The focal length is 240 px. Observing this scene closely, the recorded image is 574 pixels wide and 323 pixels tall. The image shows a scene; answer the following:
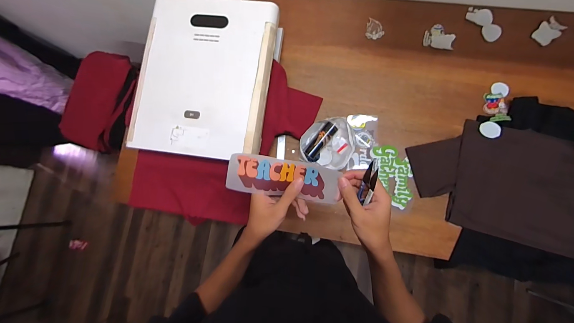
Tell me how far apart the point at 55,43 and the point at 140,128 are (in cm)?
172.4

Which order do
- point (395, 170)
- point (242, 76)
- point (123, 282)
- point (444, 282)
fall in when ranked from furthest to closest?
point (123, 282) > point (444, 282) > point (395, 170) > point (242, 76)

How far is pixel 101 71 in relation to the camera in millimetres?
1143

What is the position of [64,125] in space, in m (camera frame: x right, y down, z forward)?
(-1.124, -0.180, 1.223)

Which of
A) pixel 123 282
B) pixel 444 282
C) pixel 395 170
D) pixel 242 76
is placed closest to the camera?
pixel 242 76

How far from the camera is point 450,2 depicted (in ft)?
2.92

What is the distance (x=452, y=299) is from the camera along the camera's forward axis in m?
1.44

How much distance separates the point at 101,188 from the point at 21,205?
555mm

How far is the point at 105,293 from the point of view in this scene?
1.61m

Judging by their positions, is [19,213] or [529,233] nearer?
[529,233]

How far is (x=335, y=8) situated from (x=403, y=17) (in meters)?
0.26

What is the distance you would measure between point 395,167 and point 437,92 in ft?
1.02

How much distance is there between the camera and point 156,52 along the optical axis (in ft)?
2.50

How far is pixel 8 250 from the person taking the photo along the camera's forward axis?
67.29 inches

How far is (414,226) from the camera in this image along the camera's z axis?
798mm

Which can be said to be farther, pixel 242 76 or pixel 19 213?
pixel 19 213

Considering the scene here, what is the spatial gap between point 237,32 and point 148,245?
1.51m

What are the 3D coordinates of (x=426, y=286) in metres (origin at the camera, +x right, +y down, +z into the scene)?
(0.858, 0.768, 1.491)

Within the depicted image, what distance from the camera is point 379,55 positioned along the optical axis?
89.5 centimetres

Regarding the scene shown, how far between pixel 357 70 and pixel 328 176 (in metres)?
0.66

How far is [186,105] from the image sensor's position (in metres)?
0.73

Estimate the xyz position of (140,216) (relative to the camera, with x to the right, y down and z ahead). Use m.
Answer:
(-1.015, 0.384, 1.685)

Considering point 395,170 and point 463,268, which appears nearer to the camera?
point 395,170
